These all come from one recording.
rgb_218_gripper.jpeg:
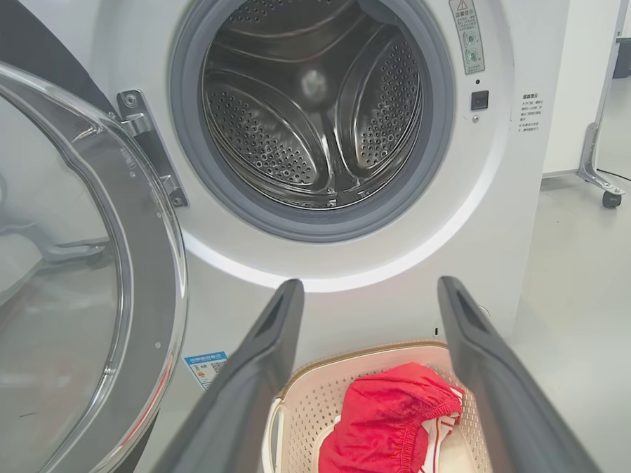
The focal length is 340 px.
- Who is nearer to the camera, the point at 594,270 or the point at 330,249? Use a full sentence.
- In this photo, of the point at 594,270 and the point at 330,249, the one closer to the camera is the point at 330,249.
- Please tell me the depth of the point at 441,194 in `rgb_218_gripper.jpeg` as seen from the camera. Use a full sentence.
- The camera depth at the point at 441,194 in `rgb_218_gripper.jpeg` is 18.5 inches.
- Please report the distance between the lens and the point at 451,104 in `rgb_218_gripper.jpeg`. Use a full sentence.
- The distance between the lens and the point at 451,104 in `rgb_218_gripper.jpeg` is 16.0 inches.
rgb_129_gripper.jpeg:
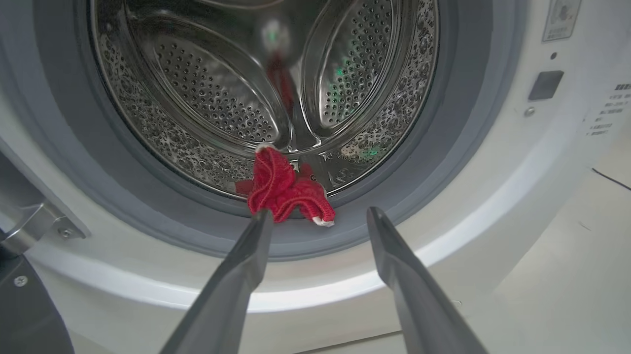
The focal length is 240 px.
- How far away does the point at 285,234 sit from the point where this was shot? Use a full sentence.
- From where the picture was taken, the point at 285,234 is about 9.8 inches away.
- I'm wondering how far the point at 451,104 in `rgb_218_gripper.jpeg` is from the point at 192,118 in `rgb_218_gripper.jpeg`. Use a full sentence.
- The point at 192,118 in `rgb_218_gripper.jpeg` and the point at 451,104 in `rgb_218_gripper.jpeg` are 12.1 inches apart.
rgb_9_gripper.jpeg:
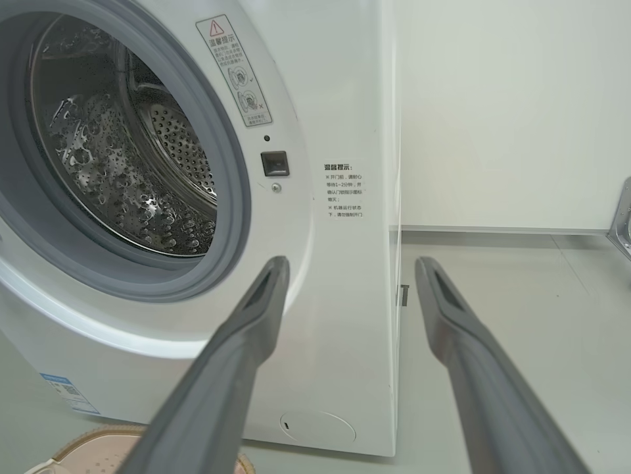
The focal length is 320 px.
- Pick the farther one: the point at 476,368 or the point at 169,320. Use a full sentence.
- From the camera's viewpoint, the farther of the point at 476,368 and the point at 169,320 is the point at 169,320.
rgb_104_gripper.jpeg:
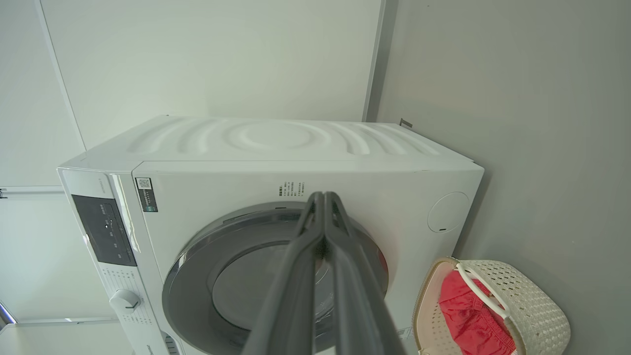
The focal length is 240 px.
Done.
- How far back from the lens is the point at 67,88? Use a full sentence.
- The z-distance from the camera to the point at 67,88 is 34.3 inches.
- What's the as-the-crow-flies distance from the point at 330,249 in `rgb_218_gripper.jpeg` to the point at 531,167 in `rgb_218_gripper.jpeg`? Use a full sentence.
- distance from the point at 330,249 in `rgb_218_gripper.jpeg` to the point at 531,167 in `rgb_218_gripper.jpeg` is roughly 12.0 inches
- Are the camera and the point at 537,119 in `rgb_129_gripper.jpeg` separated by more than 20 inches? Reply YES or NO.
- NO.
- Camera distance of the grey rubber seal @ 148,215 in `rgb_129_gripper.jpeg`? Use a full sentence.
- In camera coordinates, the grey rubber seal @ 148,215 in `rgb_129_gripper.jpeg` has a depth of 8.1 inches.
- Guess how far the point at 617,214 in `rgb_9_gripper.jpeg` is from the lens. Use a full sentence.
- In camera coordinates, the point at 617,214 in `rgb_9_gripper.jpeg` has a depth of 30.5 inches.
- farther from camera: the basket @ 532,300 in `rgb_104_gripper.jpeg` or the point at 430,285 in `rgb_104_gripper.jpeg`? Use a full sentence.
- From the camera's viewpoint, the farther of the basket @ 532,300 in `rgb_104_gripper.jpeg` and the point at 430,285 in `rgb_104_gripper.jpeg` is the point at 430,285 in `rgb_104_gripper.jpeg`.
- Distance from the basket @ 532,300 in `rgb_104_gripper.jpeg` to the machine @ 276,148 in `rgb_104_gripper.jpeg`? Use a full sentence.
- In the real scene, the machine @ 276,148 in `rgb_104_gripper.jpeg` and the basket @ 532,300 in `rgb_104_gripper.jpeg` are separated by 21.4 inches, point to point.
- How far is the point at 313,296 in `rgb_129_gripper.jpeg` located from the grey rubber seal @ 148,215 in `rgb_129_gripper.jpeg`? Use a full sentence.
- A string stretched from the point at 313,296 in `rgb_129_gripper.jpeg` to the grey rubber seal @ 148,215 in `rgb_129_gripper.jpeg` would measure 8.1 inches.
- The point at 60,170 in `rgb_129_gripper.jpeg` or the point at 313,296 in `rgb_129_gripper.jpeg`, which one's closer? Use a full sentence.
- Between the point at 313,296 in `rgb_129_gripper.jpeg` and the point at 60,170 in `rgb_129_gripper.jpeg`, the one closer to the camera is the point at 60,170 in `rgb_129_gripper.jpeg`.
